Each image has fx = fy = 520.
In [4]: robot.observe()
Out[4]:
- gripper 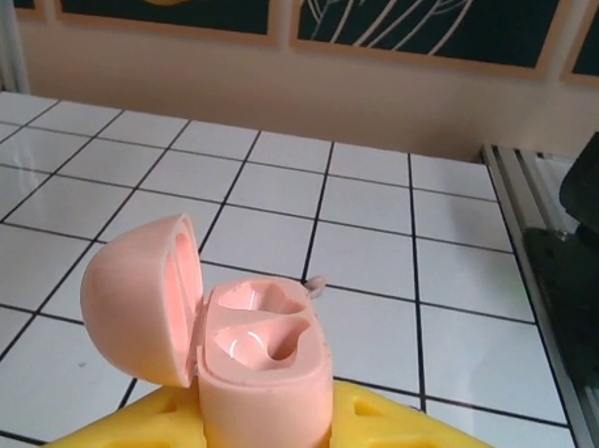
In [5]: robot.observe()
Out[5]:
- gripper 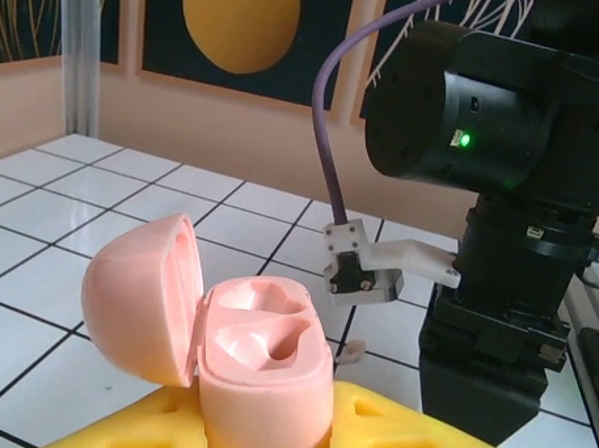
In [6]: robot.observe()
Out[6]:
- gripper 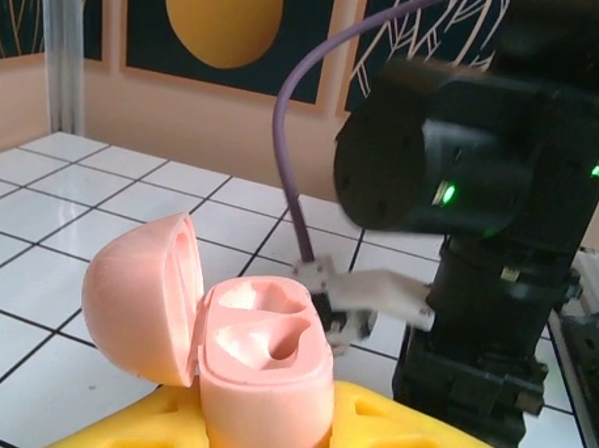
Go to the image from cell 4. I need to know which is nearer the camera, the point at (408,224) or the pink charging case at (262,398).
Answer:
the pink charging case at (262,398)
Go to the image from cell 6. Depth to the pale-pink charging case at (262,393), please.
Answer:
6.9 cm
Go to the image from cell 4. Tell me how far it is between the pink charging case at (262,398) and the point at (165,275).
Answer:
2.2 cm
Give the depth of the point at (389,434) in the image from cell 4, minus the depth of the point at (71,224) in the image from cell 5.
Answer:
-46.9 cm
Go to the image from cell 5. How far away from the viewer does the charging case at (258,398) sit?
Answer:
6.9 cm
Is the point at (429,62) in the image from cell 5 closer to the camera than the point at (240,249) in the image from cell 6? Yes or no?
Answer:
yes
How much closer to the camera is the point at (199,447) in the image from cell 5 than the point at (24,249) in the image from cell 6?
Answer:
41.7 cm
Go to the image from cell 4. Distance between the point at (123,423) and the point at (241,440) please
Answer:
1.7 cm
